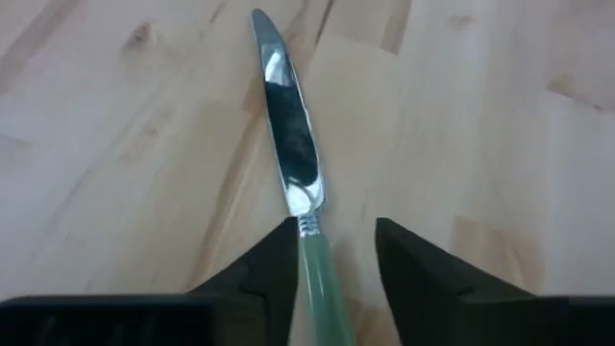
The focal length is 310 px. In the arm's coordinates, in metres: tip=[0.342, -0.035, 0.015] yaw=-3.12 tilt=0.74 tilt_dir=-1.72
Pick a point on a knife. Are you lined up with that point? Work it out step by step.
Knife: at (289, 118)
Going straight down, the gripper lands at: (328, 240)
Error right in the image: about -0.017 m
Error up in the image: about 0.053 m
Image right, in the arm's axes = (cos(yaw), sin(yaw)) = (cos(-3.12), sin(-3.12)) = (-1.000, -0.022)
Image up, in the arm's axes = (-sin(yaw), cos(yaw)) = (0.022, -1.000)
Move = error right * image right + error up * image up = -0.017 * (-1.000, -0.022) + 0.053 * (0.022, -1.000) = (0.018, -0.053) m
Goal = tip + move = (0.342, -0.035) + (0.018, -0.053) = (0.360, -0.088) m
Distance to move = sqrt(0.018^2 + (-0.053)^2) = 0.056 m
Lined up (within 0.02 m)? 0.056 >= 0.02, so no
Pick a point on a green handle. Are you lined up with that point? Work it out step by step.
Green handle: at (336, 326)
Going straight down, the gripper lands at: (328, 240)
Error right in the image: about 0.003 m
Error up in the image: about -0.032 m
Image right, in the arm's axes = (cos(yaw), sin(yaw)) = (cos(-3.12), sin(-3.12)) = (-1.000, -0.022)
Image up, in the arm's axes = (-sin(yaw), cos(yaw)) = (0.022, -1.000)
Move = error right * image right + error up * image up = 0.003 * (-1.000, -0.022) + (-0.032) * (0.022, -1.000) = (-0.004, 0.032) m
Goal = tip + move = (0.342, -0.035) + (-0.004, 0.032) = (0.338, -0.003) m
Distance to move = sqrt((-0.004)^2 + 0.032^2) = 0.032 m
Lined up (within 0.02 m)? 0.032 >= 0.02, so no
